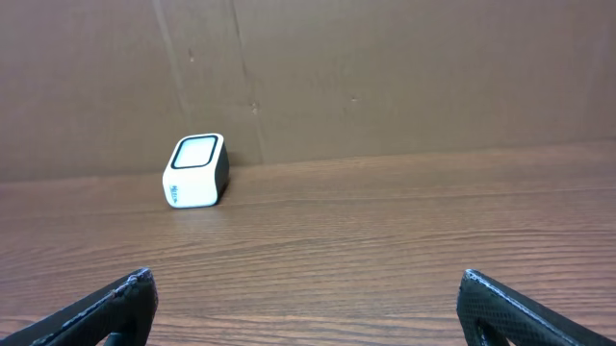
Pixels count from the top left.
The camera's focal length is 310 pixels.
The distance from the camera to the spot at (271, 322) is 302 millimetres.
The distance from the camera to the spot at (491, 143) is 589 millimetres.
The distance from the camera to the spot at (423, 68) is 547 millimetres.
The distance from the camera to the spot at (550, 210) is 403 millimetres.
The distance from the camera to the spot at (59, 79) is 638 millimetres.
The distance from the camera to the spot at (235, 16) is 546 millimetres.
